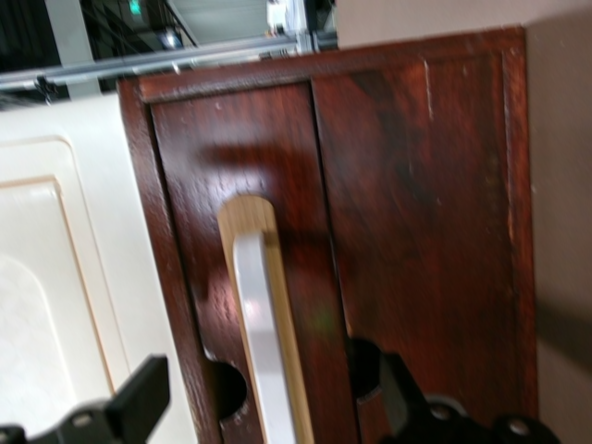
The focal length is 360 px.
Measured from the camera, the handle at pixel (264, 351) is 17 centimeters away.
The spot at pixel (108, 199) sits 18 centimeters from the camera.
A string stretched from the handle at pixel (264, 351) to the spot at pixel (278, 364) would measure 1 centimeter.
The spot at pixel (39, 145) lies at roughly 18 centimeters from the camera.
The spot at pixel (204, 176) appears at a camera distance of 18 centimeters.
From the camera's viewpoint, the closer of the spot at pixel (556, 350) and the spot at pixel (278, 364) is the spot at pixel (278, 364).
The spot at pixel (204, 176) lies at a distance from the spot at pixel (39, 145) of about 8 centimeters.
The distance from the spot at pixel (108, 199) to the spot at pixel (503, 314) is 23 centimeters.
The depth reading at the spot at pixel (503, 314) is 21 centimeters.
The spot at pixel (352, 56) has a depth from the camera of 17 centimeters.
